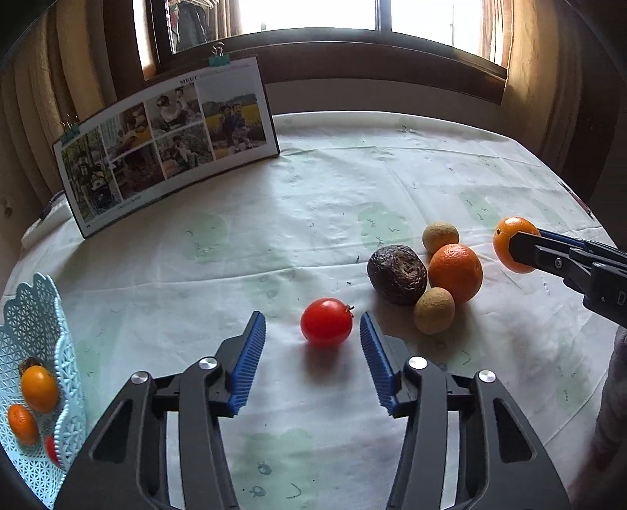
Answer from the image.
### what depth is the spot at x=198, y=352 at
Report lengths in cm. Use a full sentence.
From the viewpoint of this photo, the spot at x=198, y=352 is 12.8 centimetres away.

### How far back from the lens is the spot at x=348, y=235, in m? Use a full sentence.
From the viewpoint of this photo, the spot at x=348, y=235 is 0.188 metres away.

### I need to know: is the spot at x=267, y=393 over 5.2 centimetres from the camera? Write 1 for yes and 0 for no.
1

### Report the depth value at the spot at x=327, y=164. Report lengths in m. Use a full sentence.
The estimated depth of the spot at x=327, y=164 from the camera is 0.266 metres.

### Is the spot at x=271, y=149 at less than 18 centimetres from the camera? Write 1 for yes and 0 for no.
0

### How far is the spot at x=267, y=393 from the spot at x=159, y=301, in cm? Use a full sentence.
The direct distance between the spot at x=267, y=393 and the spot at x=159, y=301 works out to 10.7 centimetres.

